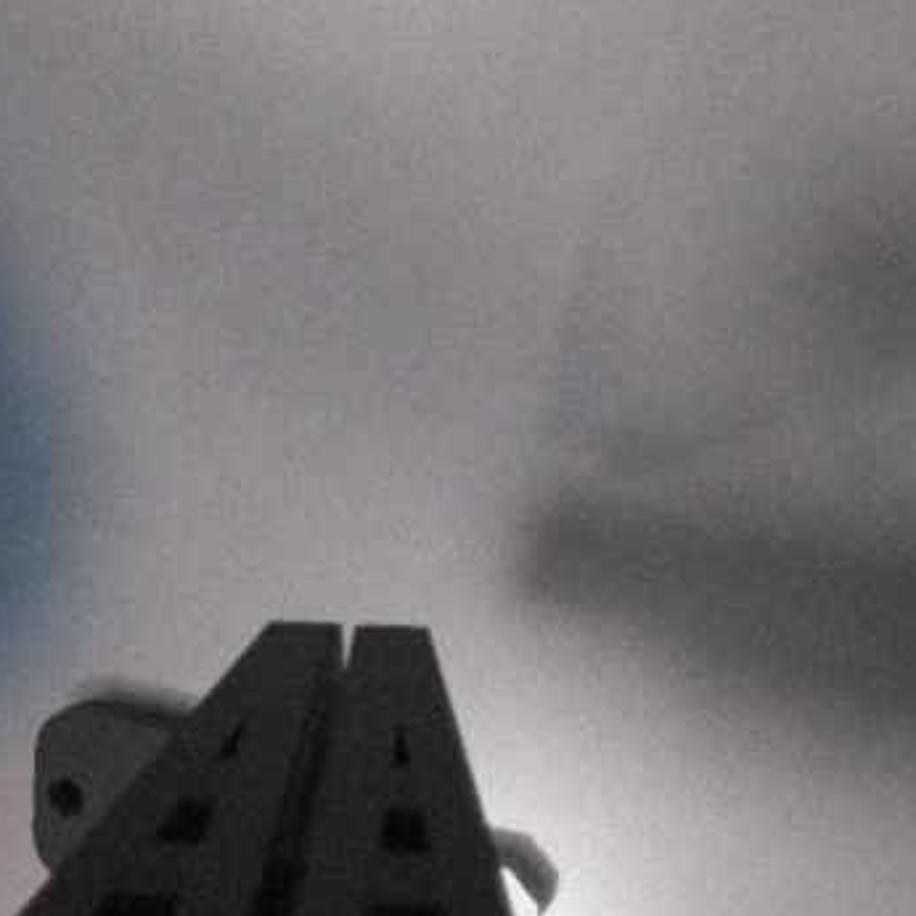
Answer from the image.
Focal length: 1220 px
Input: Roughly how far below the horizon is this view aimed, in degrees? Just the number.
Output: 69
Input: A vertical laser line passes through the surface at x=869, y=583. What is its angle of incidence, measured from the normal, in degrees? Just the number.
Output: 0
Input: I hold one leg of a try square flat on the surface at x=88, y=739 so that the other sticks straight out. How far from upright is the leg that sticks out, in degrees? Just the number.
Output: 0
